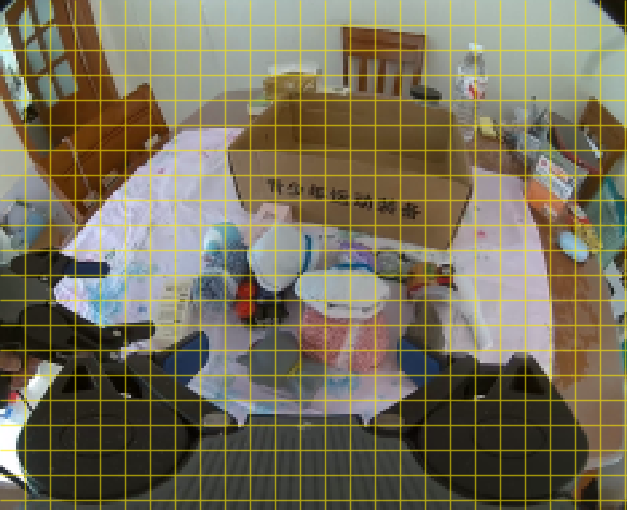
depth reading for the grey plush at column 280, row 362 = 9 inches
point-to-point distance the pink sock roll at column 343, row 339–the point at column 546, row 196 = 16 inches
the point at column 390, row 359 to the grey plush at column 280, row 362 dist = 4 inches
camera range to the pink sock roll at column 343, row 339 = 10 inches
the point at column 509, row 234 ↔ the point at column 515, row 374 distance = 15 inches
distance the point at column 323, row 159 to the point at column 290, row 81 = 17 inches
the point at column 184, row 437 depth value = 2 inches
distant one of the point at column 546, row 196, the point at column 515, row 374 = the point at column 546, row 196
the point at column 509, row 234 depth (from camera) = 14 inches
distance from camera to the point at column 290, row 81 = 23 inches
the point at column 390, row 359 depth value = 11 inches
